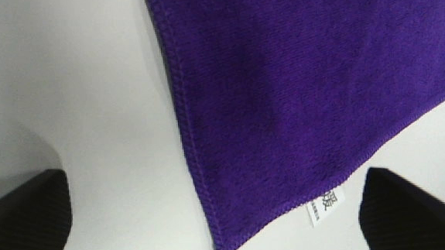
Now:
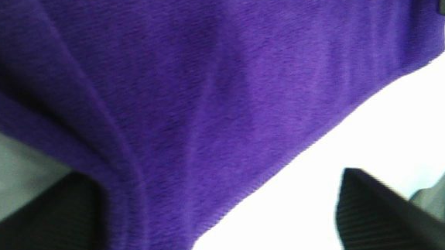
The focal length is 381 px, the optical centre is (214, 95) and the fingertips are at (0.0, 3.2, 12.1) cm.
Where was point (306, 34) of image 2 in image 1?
[434, 12]
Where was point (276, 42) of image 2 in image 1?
[413, 15]
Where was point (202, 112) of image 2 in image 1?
[362, 62]
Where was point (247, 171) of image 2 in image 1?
[387, 118]
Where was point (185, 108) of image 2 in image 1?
[352, 55]
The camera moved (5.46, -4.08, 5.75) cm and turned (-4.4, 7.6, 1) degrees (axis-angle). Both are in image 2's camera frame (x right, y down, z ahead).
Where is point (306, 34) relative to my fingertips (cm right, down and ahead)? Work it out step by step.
In image 1: (434, 12)
Lens distortion: small
Corrected for the turn = (434, 12) rotated by (4.4, -7.6, -1) degrees = (373, -16)
Disparity in x = 373 - 306 = 67 px
Pixels from centre = 373 - 214 = 159 px
Depth = (focal length * move right - pixels from centre * move ahead) / disparity = (381 * 5.46 - 159 * 5.75) / 67 = (2080.26 - 914.25) / 67 = 1166.01 / 67 = 17.4 cm
Right of the camera = (x - centre x) * depth / focal length = (306 - 214) * 17.4 / 381 = 4.2 cm
Down from the camera = (y - centre y) * depth / focal length = (34 - 95) * 17.4 / 381 = -2.8 cm
From the fingertips = (right, down, depth) - fingertips = (4.2, -2.8, 17.4) - (0.0, 3.2, 12.1) = (4.2, -6.0, 5.3) cm
If I closed now, would that point be between the fingertips? no
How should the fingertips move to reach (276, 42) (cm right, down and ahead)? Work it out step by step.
In image 1: (413, 15)
Lens distortion: small
Corrected for the turn = (413, 15) rotated by (4.4, -7.6, -1) degrees = (354, -14)
Disparity in x = 354 - 276 = 78 px
Pixels from centre = 354 - 214 = 140 px
Depth = (focal length * move right - pixels from centre * move ahead) / disparity = (381 * 5.46 - 140 * 5.75) / 78 = (2080.26 - 805) / 78 = 1275.26 / 78 = 16.3 cm
Right of the camera = (x - centre x) * depth / focal length = (276 - 214) * 16.3 / 381 = 2.7 cm
Down from the camera = (y - centre y) * depth / focal length = (42 - 95) * 16.3 / 381 = -2.3 cm
From the fingertips = (right, down, depth) - fingertips = (2.7, -2.3, 16.3) - (0.0, 3.2, 12.1) = (2.7, -5.5, 4.2) cm
If I closed now, would that point be between the fingertips? no
